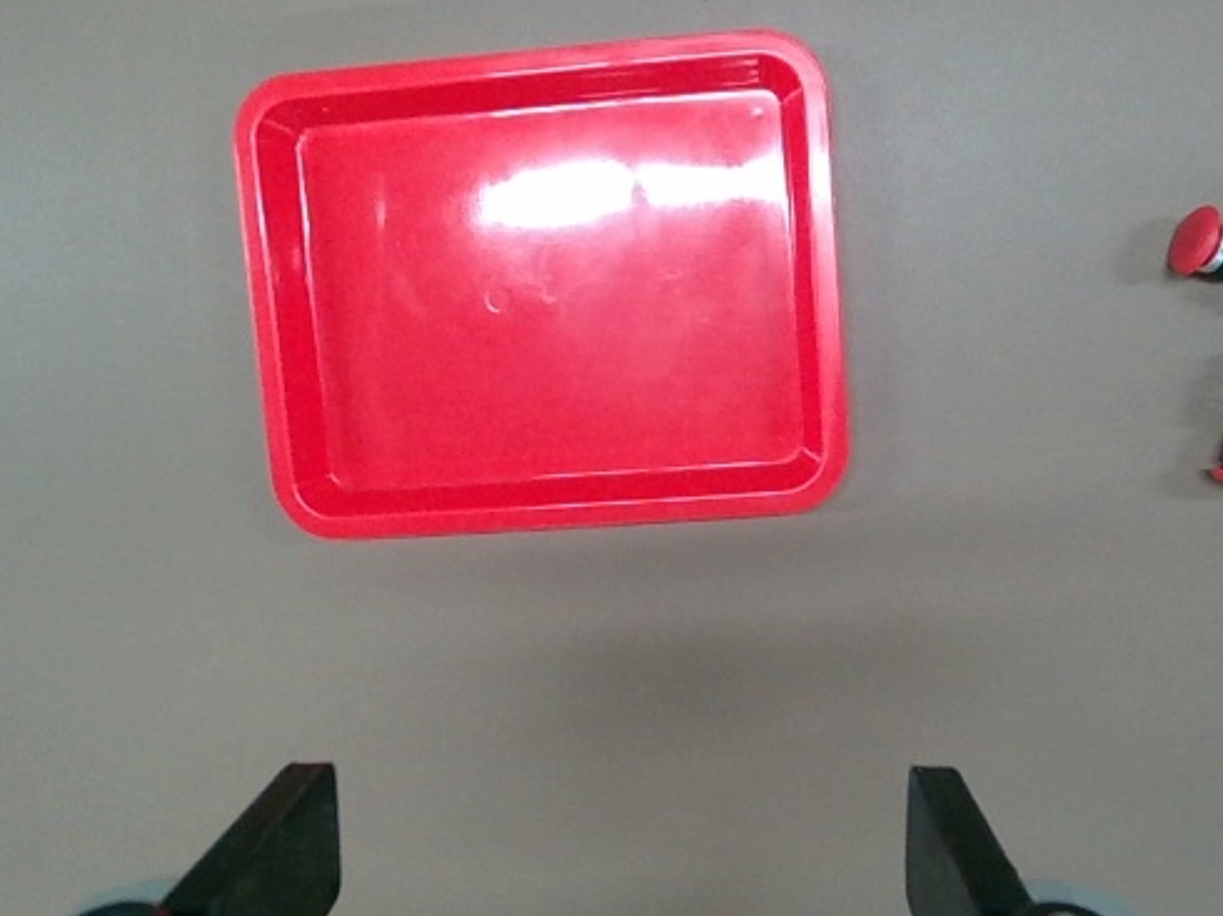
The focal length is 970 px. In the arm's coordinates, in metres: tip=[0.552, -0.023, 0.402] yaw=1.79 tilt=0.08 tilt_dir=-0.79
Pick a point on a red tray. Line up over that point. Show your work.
Red tray: at (542, 268)
Going straight down, the gripper lands at: (719, 436)
Error right in the picture: about -0.102 m
Error up in the picture: about 0.100 m
Picture right, in the arm's axes = (cos(yaw), sin(yaw)) = (cos(1.79), sin(1.79)) = (-0.217, 0.976)
Picture up, in the arm's axes = (-sin(yaw), cos(yaw)) = (-0.976, -0.217)
Move = error right * picture right + error up * picture up = -0.102 * (-0.217, 0.976) + 0.100 * (-0.976, -0.217) = (-0.075, -0.121) m
Target = tip + move = (0.552, -0.023) + (-0.075, -0.121) = (0.477, -0.144) m
Distance to move = sqrt((-0.075)^2 + (-0.121)^2) = 0.142 m
Lined up already (within 0.02 m)? 0.142 >= 0.02, so no
